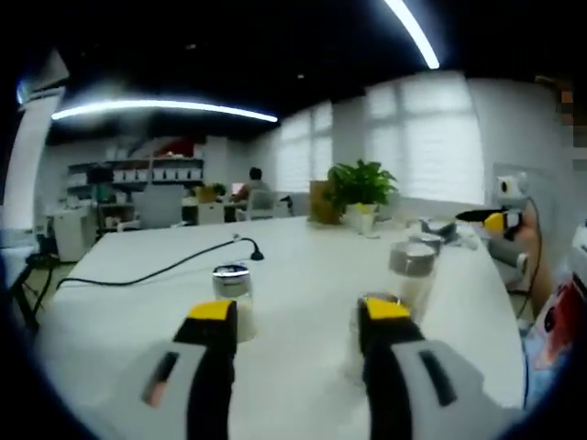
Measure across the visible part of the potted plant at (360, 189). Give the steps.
Actual span ≈ 32.2 cm
Edge pixels: (335, 164), (377, 206)
Span in pixels = √((377 - 335)² + (206 - 164)²) = 59 px
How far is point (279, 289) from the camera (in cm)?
34.4
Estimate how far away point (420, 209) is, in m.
2.038
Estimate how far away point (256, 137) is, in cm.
525.1
